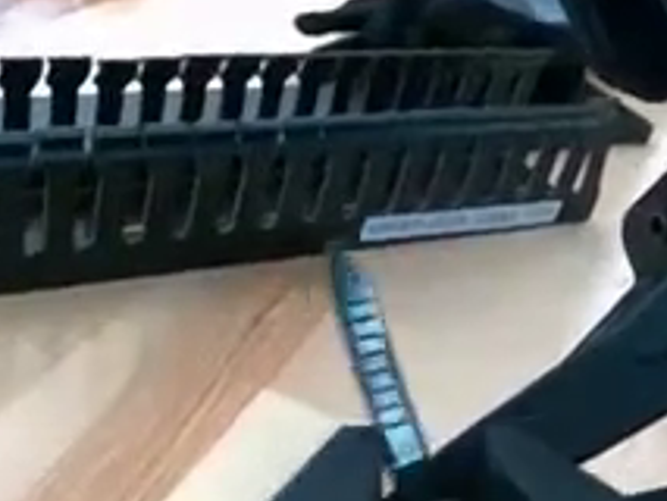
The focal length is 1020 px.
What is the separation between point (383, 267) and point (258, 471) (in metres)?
0.10

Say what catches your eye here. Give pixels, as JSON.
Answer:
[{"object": "thin dark zip tie", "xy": [364, 333]}]

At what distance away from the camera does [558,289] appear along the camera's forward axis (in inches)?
13.16

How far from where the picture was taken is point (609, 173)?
1.372ft

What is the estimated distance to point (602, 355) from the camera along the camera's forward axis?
116 millimetres

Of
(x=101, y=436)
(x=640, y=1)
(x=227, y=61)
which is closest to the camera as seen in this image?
(x=640, y=1)

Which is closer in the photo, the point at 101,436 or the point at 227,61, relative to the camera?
the point at 101,436

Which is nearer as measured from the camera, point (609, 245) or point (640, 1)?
point (640, 1)

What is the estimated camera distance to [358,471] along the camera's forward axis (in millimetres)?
93

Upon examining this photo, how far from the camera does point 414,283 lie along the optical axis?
321mm

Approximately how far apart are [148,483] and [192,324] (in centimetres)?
6.2

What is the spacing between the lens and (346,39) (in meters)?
0.44

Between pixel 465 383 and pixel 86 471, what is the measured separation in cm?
10.9

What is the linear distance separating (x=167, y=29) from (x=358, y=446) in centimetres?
38.4

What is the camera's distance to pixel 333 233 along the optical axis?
0.32m

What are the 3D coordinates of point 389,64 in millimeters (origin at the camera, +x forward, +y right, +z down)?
(354, 19, -64)

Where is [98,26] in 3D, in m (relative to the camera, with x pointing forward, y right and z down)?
(0.446, -0.102, -0.097)

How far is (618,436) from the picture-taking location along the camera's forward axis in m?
0.12
